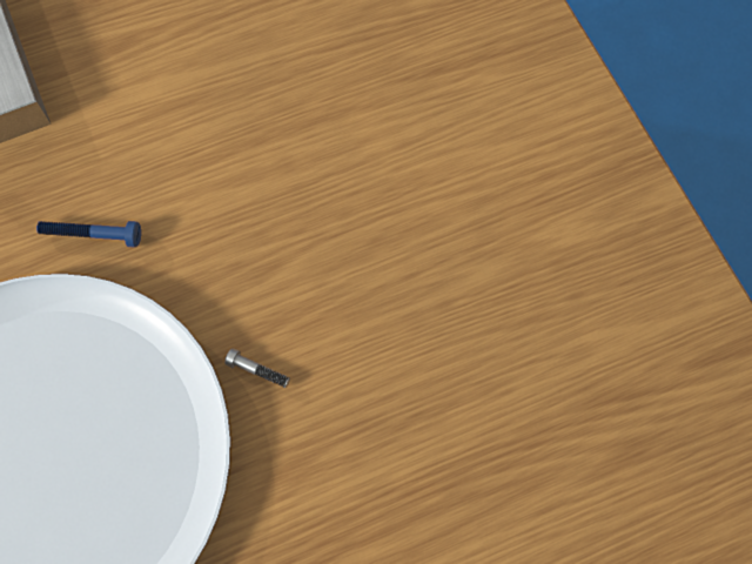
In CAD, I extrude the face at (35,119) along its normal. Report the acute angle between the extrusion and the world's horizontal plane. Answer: about 0 deg
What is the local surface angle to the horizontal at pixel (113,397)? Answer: about 0 deg
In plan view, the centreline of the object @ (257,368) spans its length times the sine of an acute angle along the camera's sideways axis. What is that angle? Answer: about 65 deg
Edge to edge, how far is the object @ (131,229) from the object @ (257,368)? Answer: about 6 cm
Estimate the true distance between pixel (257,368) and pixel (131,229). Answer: about 8 cm
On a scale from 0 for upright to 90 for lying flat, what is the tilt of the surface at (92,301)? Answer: about 65 deg
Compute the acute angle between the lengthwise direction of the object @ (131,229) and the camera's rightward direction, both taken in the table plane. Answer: about 4 deg
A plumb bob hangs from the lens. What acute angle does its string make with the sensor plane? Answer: about 68 deg
